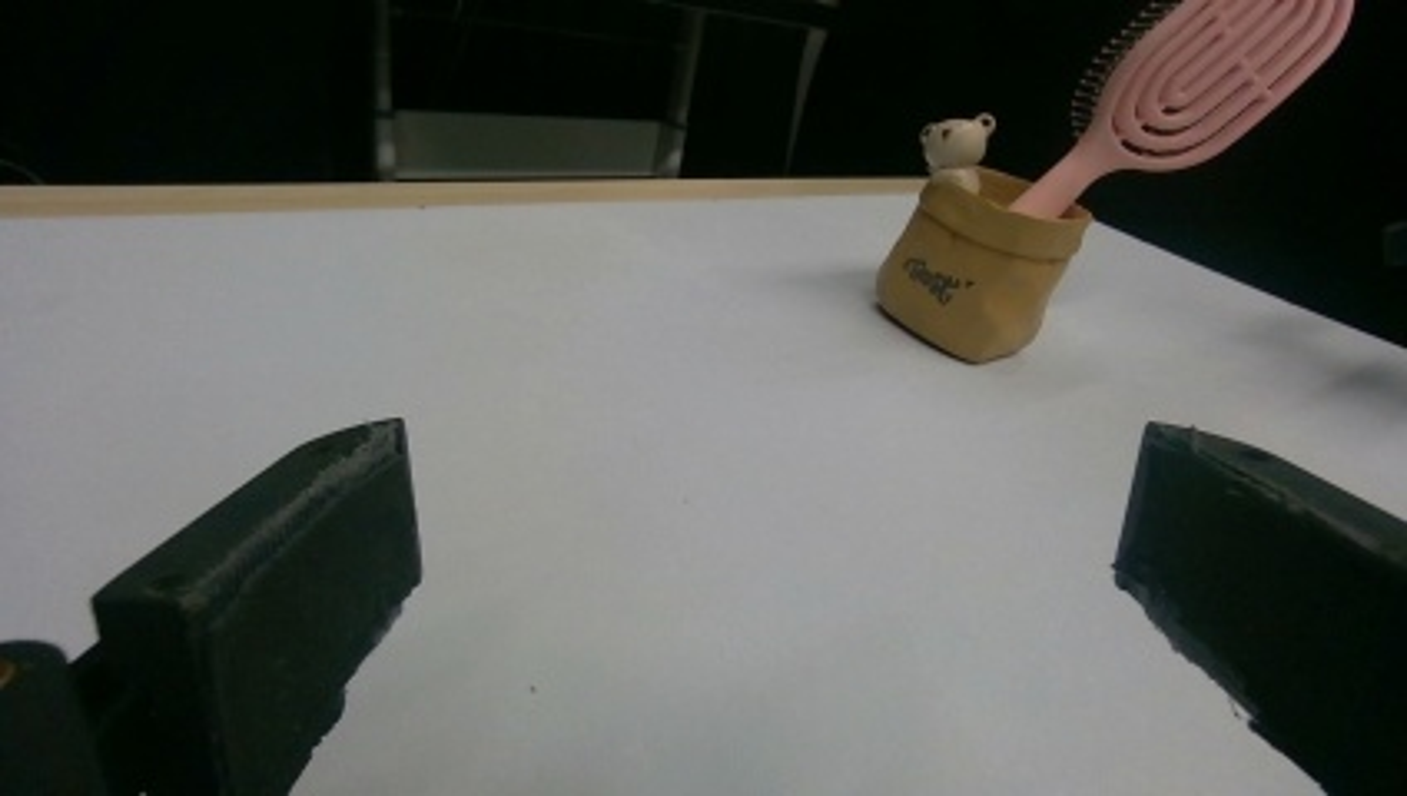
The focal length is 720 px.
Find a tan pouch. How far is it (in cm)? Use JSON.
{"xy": [980, 257], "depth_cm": 33.2}
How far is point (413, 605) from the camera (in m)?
0.180
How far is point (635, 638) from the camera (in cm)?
18.5
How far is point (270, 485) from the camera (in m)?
0.068
